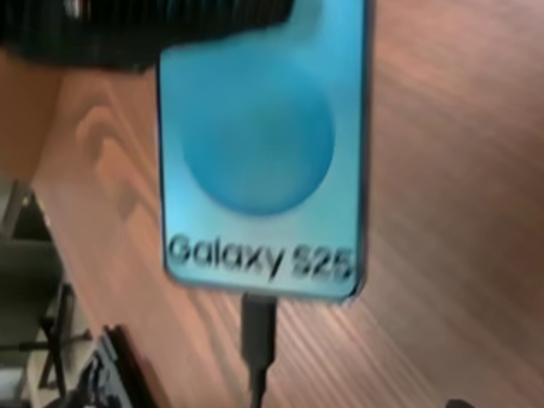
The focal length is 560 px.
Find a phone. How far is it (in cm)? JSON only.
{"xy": [264, 90], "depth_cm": 16.6}
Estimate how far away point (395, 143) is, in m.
0.328
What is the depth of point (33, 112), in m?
0.799
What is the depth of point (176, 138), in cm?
17.9
